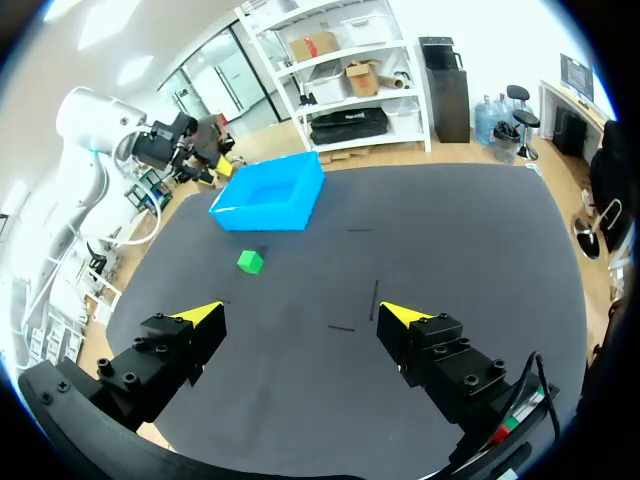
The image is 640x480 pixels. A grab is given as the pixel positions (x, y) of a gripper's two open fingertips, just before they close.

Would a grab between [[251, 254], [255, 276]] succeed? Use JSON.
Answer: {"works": true}

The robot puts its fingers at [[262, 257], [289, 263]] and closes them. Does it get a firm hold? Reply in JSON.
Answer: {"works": false, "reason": "finger_hits_object"}

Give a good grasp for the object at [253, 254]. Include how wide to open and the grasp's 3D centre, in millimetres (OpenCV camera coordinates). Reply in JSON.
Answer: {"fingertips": [[245, 282], [263, 248]], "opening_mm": 76, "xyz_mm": [-99, 58, 374]}

